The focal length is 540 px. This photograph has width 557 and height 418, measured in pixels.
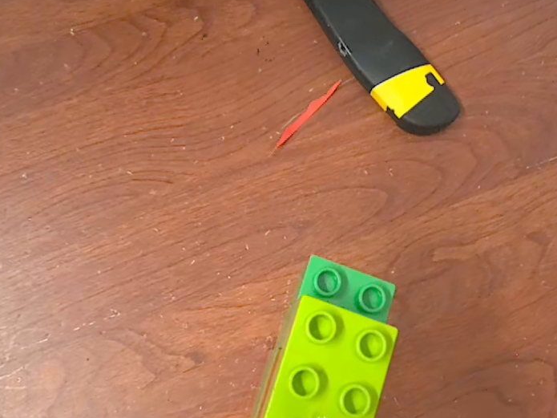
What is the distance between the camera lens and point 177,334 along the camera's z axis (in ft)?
1.00

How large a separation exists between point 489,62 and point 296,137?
13.4 centimetres

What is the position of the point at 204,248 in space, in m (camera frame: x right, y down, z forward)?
(-0.042, 0.023, 0.317)

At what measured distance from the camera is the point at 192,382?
300mm

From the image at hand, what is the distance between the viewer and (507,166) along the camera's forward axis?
33.7cm

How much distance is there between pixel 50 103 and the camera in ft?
1.08

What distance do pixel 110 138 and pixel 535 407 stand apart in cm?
29.3

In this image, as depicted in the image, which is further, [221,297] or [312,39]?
[312,39]

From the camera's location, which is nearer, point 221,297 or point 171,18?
point 221,297

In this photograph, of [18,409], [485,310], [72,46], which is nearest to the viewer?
[18,409]

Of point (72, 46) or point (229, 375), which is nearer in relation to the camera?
point (229, 375)

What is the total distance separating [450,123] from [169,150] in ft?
0.56

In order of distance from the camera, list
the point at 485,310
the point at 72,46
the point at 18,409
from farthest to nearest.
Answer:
1. the point at 72,46
2. the point at 485,310
3. the point at 18,409

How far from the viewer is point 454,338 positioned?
0.31 m

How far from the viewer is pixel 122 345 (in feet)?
0.99

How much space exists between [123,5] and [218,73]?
0.07m

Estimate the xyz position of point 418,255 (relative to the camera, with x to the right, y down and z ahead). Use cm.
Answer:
(8.5, 2.7, 32.1)

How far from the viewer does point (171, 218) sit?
0.32m

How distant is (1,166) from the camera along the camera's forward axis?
1.055 feet

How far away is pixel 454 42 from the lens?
352mm

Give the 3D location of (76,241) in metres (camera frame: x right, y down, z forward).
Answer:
(-0.114, 0.019, 0.314)

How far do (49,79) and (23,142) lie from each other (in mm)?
37

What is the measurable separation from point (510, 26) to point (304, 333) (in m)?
0.29
